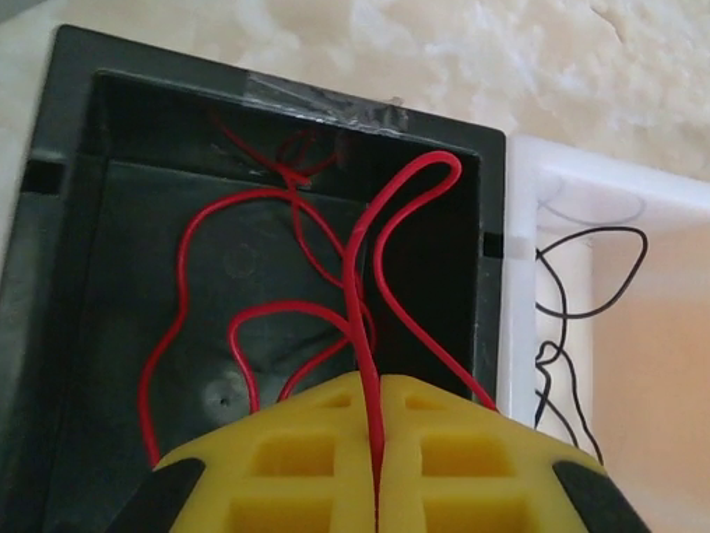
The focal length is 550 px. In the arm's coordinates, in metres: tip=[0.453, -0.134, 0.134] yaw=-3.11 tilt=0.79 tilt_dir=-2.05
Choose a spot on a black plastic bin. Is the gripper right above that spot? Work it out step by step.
Black plastic bin: pixel (20, 283)
Where the gripper would land: (231, 359)
Error right in the image ~ -0.058 m
Error up in the image ~ 0.020 m
Image right, in the arm's axes = (cos(yaw), sin(yaw)) = (cos(-3.11), sin(-3.11)) = (-1.000, -0.032)
Image up, in the arm's axes = (-sin(yaw), cos(yaw)) = (0.032, -1.000)
Move = error right * image right + error up * image up = -0.058 * (-1.000, -0.032) + 0.020 * (0.032, -1.000) = (0.059, -0.018) m
Goal = tip + move = (0.453, -0.134) + (0.059, -0.018) = (0.512, -0.152) m
Distance to move = sqrt(0.059**2 + (-0.018)**2) = 0.062 m
Lined up (within 0.02 m)? 0.062 >= 0.02, so no
